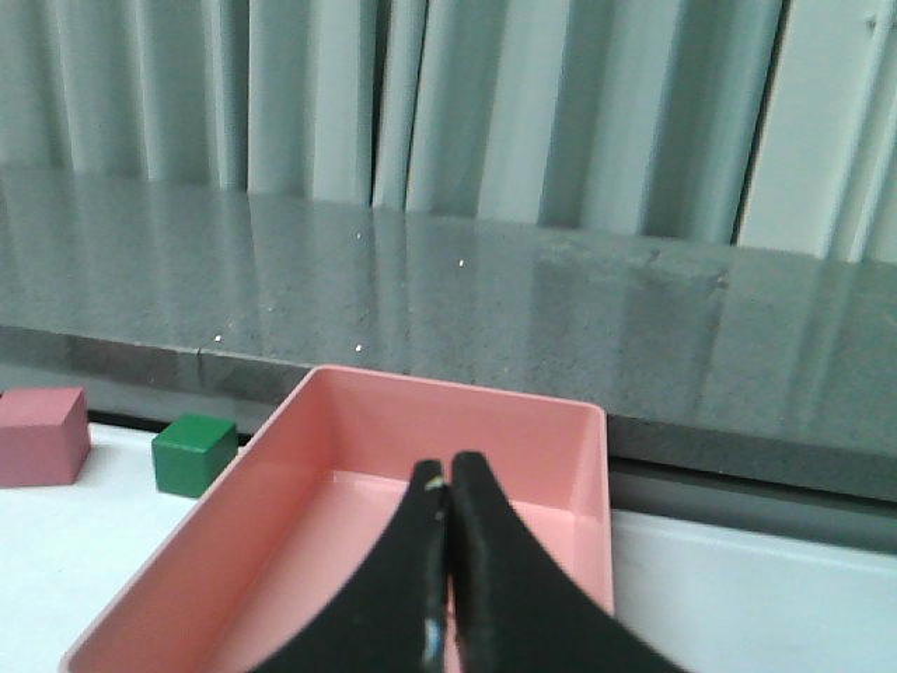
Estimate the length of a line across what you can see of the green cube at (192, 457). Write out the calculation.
Physical size ≈ 6.5 cm
Edges: (186, 495), (199, 415)
Size in pixels = √((199 − 186)² + (495 − 415)²) = 81 px
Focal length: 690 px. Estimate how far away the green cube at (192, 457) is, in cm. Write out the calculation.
Depth = focal length × physical size ÷ size in pixels = 690 × 6.5 ÷ 81 = 55.4 cm
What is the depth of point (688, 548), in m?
0.548
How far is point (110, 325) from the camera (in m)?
0.627
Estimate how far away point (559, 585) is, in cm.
7.6
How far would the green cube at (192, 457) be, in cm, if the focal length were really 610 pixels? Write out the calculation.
Depth = focal length × physical size ÷ size in pixels = 610 × 6.5 ÷ 81 = 49.0 cm
